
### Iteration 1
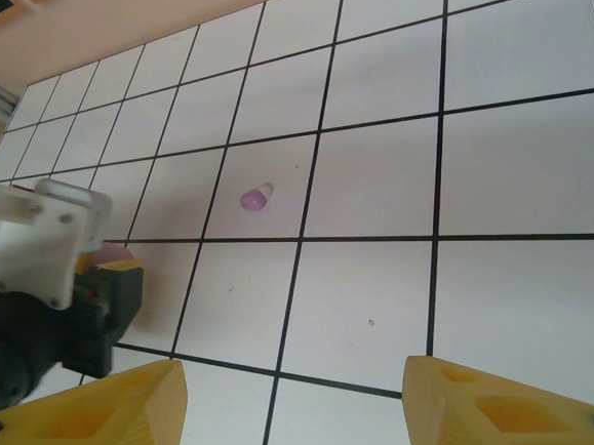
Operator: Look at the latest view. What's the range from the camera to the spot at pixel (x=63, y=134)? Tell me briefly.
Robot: The camera is 0.566 m from the spot at pixel (x=63, y=134).
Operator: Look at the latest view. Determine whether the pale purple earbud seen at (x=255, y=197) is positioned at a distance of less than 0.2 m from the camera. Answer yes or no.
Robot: No

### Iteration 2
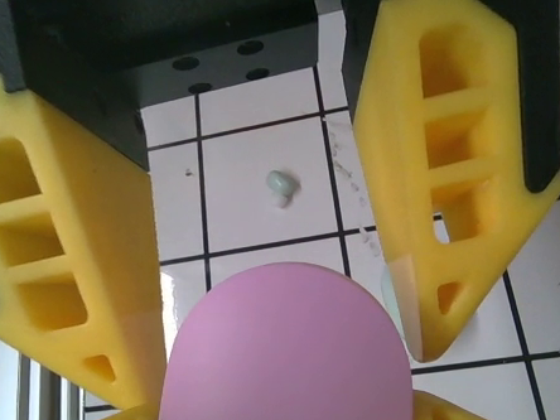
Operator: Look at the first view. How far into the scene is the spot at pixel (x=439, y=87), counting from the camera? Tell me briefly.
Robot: Approximately 0.315 m.
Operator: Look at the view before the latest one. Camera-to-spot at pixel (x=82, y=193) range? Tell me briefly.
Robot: It's about 0.250 m away.
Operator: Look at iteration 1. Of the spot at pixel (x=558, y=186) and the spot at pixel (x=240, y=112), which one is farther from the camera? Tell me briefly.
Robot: The spot at pixel (x=240, y=112) is farther.
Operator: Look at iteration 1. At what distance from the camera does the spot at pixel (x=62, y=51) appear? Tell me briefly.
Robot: It's 0.614 m away.
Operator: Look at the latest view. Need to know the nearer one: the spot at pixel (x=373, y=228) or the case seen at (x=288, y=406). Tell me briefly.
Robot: The case seen at (x=288, y=406) is closest.
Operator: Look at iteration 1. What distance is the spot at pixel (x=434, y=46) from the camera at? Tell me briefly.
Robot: I'd estimate 0.333 m.
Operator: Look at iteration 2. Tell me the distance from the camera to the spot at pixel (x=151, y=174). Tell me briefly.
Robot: Around 0.402 m.
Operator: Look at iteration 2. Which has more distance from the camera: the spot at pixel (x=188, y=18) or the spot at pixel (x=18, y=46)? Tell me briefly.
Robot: That would be the spot at pixel (x=188, y=18).
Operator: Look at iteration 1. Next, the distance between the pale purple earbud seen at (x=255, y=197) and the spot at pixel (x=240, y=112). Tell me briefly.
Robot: My estimate is 0.118 m.
